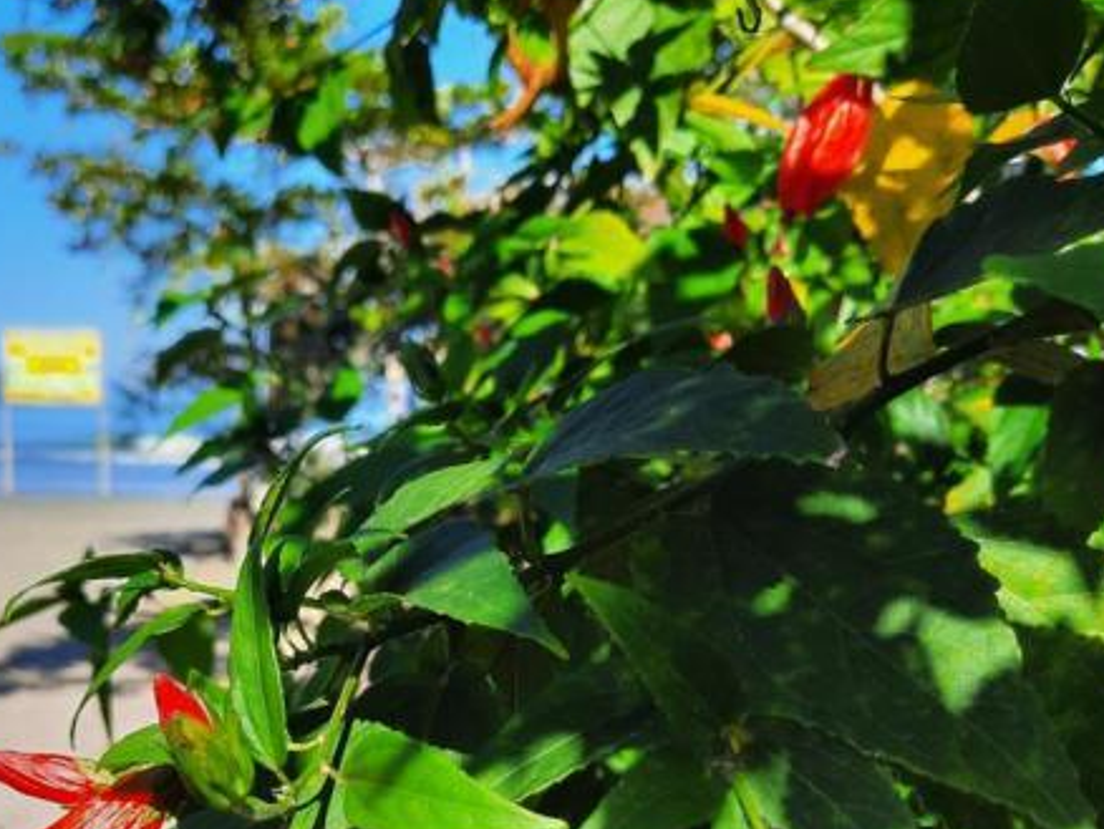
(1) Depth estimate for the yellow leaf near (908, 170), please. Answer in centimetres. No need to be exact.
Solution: Roughly 56 cm
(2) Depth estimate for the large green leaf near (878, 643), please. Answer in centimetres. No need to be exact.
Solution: Roughly 31 cm
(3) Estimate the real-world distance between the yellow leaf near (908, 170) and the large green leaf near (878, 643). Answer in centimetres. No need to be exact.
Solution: Roughly 30 cm
